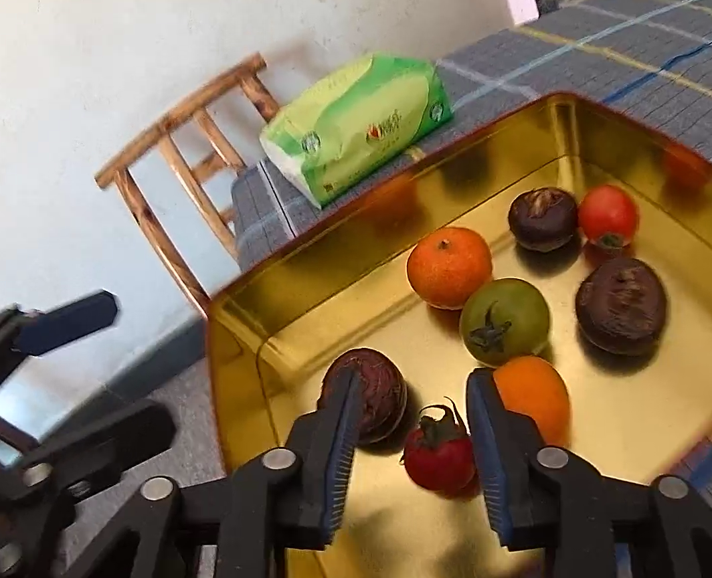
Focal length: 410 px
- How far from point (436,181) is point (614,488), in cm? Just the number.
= 17.8
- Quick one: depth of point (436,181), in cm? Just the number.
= 21.2
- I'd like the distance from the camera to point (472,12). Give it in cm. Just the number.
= 83.0
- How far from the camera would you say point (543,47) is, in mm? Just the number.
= 332
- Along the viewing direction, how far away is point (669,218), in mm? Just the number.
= 166
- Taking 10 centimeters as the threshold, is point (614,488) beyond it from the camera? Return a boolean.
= False
